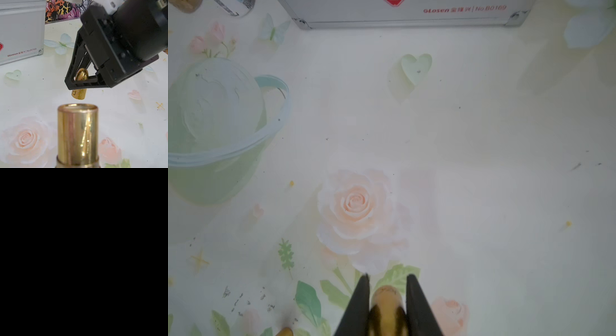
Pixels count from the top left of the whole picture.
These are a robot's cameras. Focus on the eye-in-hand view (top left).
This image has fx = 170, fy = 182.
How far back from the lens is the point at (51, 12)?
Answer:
Depth: 0.634 m.
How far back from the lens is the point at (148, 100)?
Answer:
Depth: 0.443 m.
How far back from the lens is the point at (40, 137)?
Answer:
Depth: 0.301 m.
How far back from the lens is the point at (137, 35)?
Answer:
Depth: 0.155 m.
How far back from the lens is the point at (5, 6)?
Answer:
Depth: 0.336 m.
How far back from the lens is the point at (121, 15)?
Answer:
Depth: 0.163 m.
